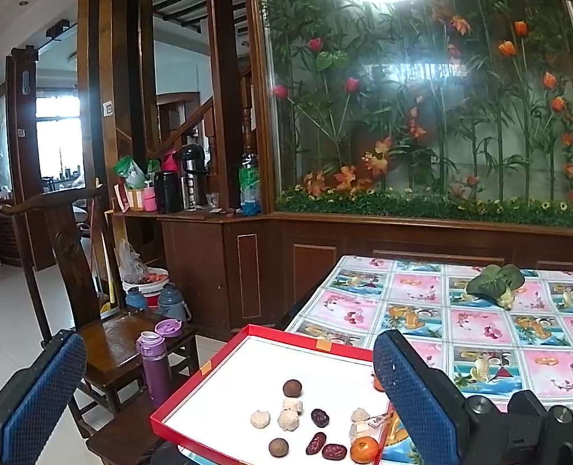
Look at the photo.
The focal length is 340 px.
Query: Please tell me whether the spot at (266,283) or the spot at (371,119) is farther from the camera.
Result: spot at (266,283)
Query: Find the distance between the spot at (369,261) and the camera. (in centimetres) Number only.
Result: 94
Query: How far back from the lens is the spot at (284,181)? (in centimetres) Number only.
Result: 182
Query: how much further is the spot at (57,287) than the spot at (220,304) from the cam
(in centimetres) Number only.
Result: 79
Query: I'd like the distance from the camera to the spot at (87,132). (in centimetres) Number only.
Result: 204
